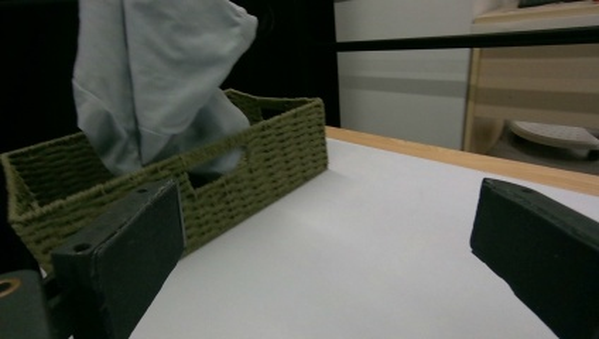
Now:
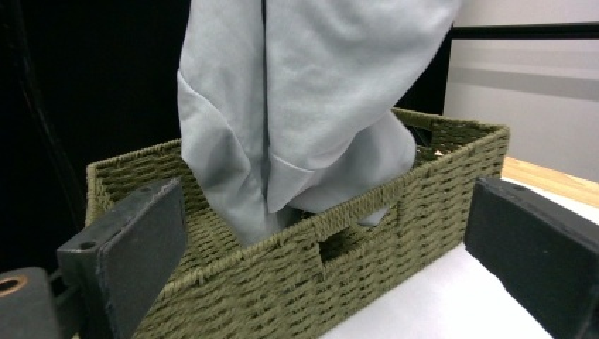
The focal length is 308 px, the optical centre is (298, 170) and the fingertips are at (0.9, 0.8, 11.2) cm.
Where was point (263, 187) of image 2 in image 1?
[138, 149]
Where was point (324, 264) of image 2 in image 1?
[194, 188]
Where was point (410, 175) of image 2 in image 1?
[248, 129]
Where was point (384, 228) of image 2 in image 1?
[238, 167]
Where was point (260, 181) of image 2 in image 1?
[136, 145]
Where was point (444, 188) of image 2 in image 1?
[279, 139]
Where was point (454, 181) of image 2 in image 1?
[286, 135]
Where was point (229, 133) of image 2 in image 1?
[109, 113]
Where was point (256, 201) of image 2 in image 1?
[134, 158]
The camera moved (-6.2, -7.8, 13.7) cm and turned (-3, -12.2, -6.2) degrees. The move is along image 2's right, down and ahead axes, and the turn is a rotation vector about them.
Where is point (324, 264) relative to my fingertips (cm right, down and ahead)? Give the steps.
Same point in image 1: (194, 188)
Lens distortion: small
With the camera's turn undone = (194, 188) rotated by (3, 12.2, 6.2) degrees = (263, 164)
Shift in y = 164 - 264 = -100 px
Pixels from centre = 164 - 170 = -6 px
Depth = (focal length × move down - pixels from centre × move ahead) / shift = (308 × (-7.8) - (-6) × 13.7) / (-100) = (-2402.4 - (-82.2)) / (-100) = -2320.2 / (-100) = 23.2 cm
Right of the camera = (x - centre x) × depth / focal length = (324 - 298) × 23.2 / 308 = 2.0 cm
Down from the camera = (y - centre y) × depth / focal length = (264 - 170) × 23.2 / 308 = 7.1 cm
From the fingertips = (right, down, depth) - fingertips = (2.0, 7.1, 23.2) - (0.9, 0.8, 11.2) = (1.1, 6.3, 12.0) cm
If I closed now, would that point be between the fingertips? no
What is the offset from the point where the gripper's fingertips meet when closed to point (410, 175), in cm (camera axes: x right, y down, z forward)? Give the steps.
Same point in image 1: (248, 129)
Lens distortion: small
With the camera's turn undone = (248, 129) rotated by (3, 12.2, 6.2) degrees = (319, 111)
Shift in x = 319 - 410 = -91 px
Pixels from centre = 319 - 298 = 21 px
Depth = (focal length × move right - pixels from centre × move ahead) / shift = (308 × (-6.2) - 21 × 13.7) / (-91) = (-1909.6 - 287.7) / (-91) = -2197.3 / (-91) = 24.1 cm
Right of the camera = (x - centre x) × depth / focal length = (410 - 298) × 24.1 / 308 = 8.8 cm
Down from the camera = (y - centre y) × depth / focal length = (175 - 170) × 24.1 / 308 = 0.4 cm
From the fingertips = (right, down, depth) - fingertips = (8.8, 0.4, 24.1) - (0.9, 0.8, 11.2) = (7.9, -0.4, 12.9) cm
If I closed now, would that point be between the fingertips? no
